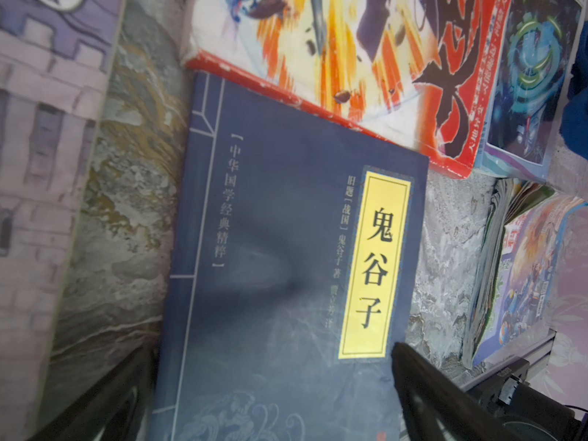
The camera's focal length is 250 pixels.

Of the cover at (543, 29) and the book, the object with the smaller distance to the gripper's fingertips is the book.
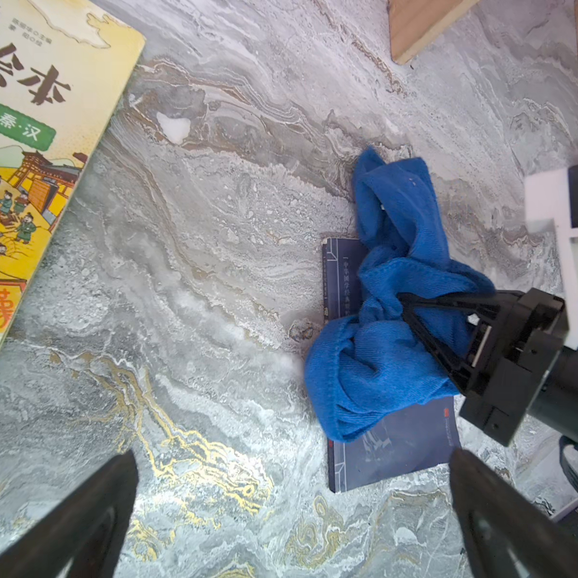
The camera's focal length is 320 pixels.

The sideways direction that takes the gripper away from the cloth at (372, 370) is left.
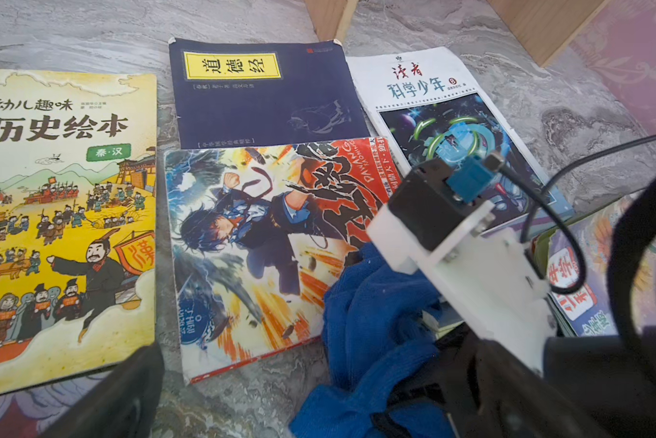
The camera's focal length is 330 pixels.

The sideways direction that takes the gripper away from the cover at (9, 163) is right.
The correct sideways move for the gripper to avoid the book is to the right.
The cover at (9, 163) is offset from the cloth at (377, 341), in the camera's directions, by 0.26 m left, 0.10 m up and 0.04 m forward.
